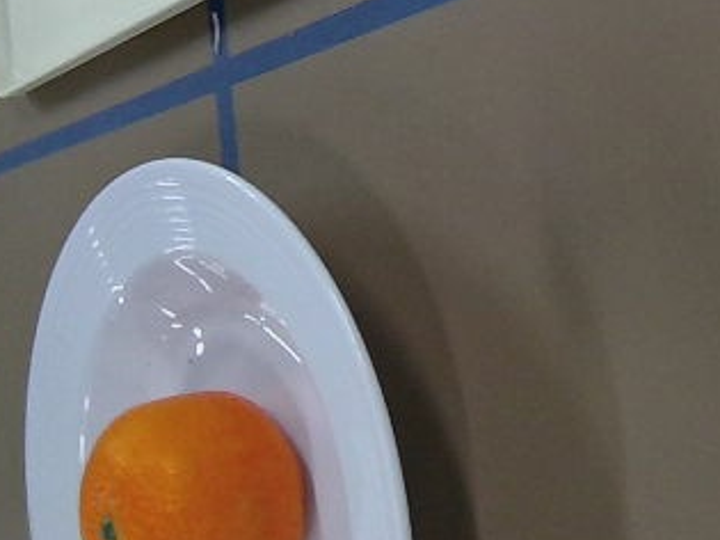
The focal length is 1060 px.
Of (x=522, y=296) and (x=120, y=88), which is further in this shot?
(x=120, y=88)

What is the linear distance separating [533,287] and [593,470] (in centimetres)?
4.8

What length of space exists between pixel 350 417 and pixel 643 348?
3.10 inches

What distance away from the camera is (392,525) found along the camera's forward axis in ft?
0.867

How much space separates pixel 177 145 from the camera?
40.7cm

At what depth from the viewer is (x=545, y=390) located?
0.271 metres

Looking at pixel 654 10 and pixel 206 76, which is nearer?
pixel 654 10

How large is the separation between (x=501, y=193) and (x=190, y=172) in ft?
0.341

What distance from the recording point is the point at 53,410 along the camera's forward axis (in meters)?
0.420

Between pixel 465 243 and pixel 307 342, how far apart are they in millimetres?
51

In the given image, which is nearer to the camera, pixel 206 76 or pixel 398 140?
pixel 398 140

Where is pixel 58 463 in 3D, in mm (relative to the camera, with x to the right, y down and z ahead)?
(-112, 72, 422)

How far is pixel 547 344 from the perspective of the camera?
10.60 inches

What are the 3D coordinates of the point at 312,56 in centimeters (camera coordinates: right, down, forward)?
(-1.5, -6.9, 33.9)

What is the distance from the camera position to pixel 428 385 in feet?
1.002

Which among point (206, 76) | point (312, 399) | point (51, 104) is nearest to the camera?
point (312, 399)

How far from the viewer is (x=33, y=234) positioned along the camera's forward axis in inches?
20.21

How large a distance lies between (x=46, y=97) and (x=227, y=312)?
0.188 metres

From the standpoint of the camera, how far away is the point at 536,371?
0.273 metres

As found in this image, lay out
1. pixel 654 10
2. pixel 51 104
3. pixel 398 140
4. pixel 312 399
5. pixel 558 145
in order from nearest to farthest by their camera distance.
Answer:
pixel 654 10
pixel 558 145
pixel 398 140
pixel 312 399
pixel 51 104

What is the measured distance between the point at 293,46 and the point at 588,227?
0.443 ft

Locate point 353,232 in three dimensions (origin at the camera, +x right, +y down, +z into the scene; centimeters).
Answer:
(-0.2, -1.2, 32.8)

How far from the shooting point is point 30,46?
1.637 feet
